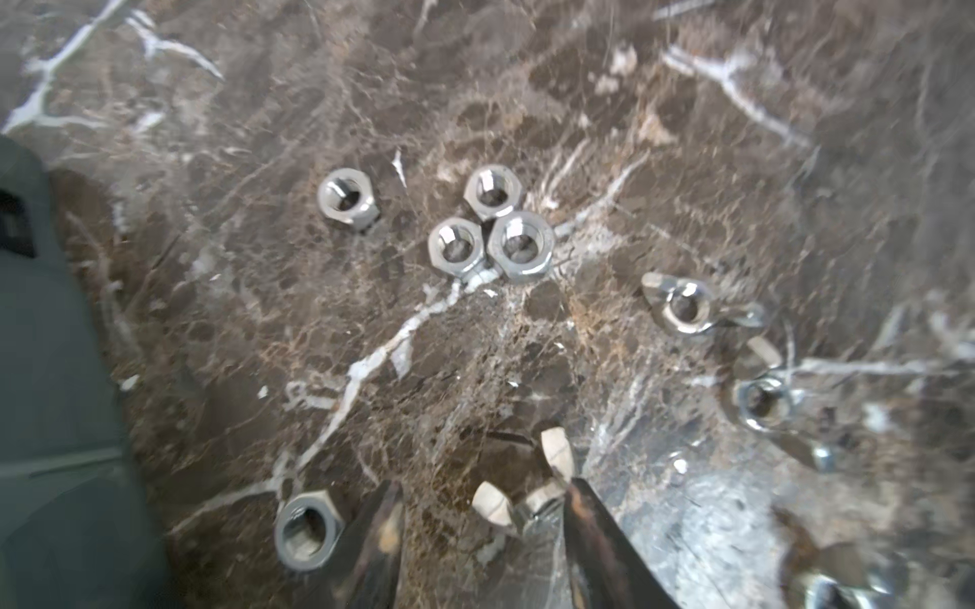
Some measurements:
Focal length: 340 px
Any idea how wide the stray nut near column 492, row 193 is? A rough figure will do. approximately 2 centimeters
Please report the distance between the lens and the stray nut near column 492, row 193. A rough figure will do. approximately 14 centimeters
